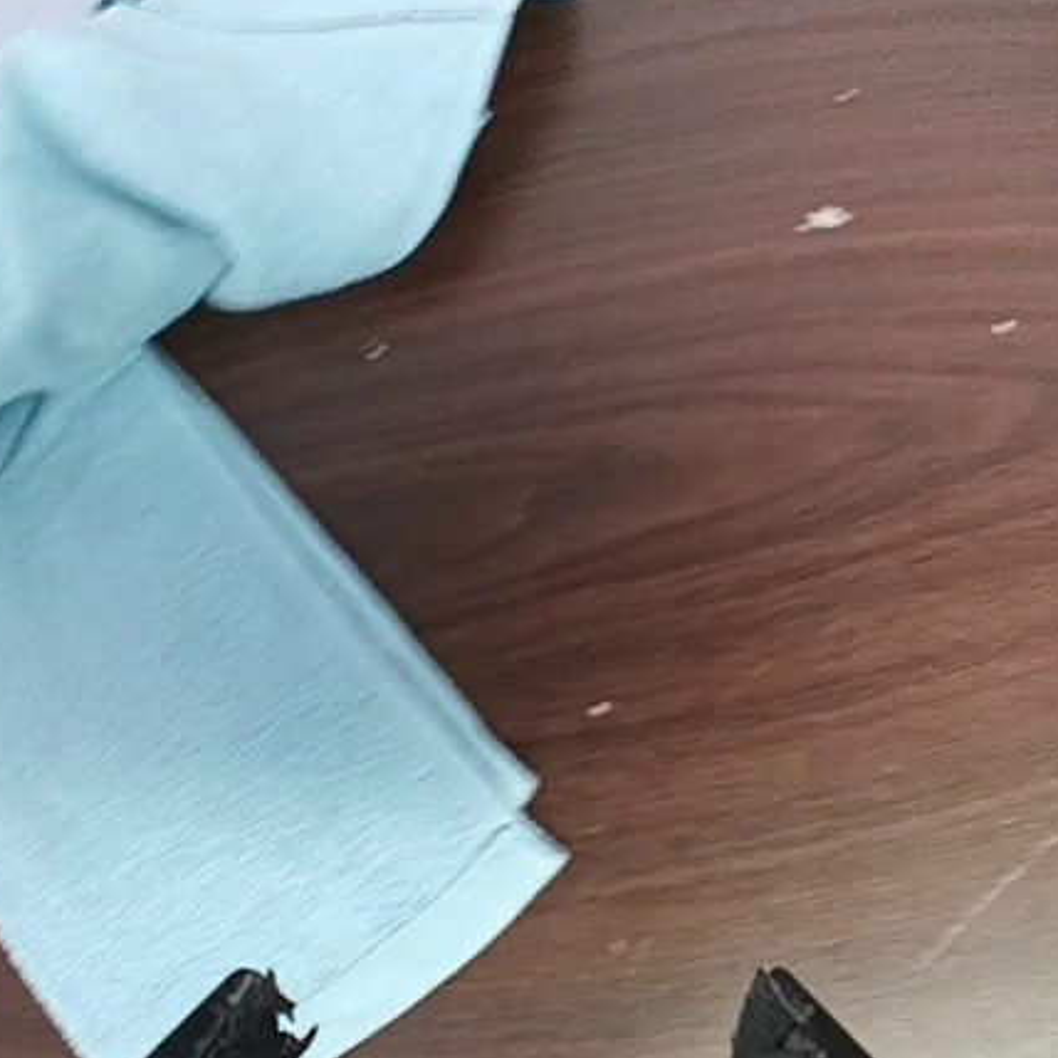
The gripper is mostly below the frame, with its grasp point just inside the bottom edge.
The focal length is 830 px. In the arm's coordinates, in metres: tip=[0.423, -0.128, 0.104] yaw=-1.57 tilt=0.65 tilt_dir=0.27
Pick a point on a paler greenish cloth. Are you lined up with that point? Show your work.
Paler greenish cloth: pixel (189, 755)
Where the gripper would land if lowered straight down: (589, 898)
Offset right in the image ≈ -0.103 m
Offset up in the image ≈ 0.031 m
Image right, in the arm's axes = (cos(yaw), sin(yaw)) = (cos(-1.57), sin(-1.57)) = (0.001, -1.000)
Image up, in the arm's axes = (-sin(yaw), cos(yaw)) = (1.000, 0.001)
Move = offset right × image right + offset up × image up = -0.103 × (0.001, -1.000) + 0.031 × (1.000, 0.001) = (0.031, 0.103) m
Goal = tip + move = (0.423, -0.128) + (0.031, 0.103) = (0.454, -0.025) m
Distance to move = √(0.031² + 0.103²) = 0.108 m
Lined up (within 0.02 m)? 0.108 ≥ 0.02, so no
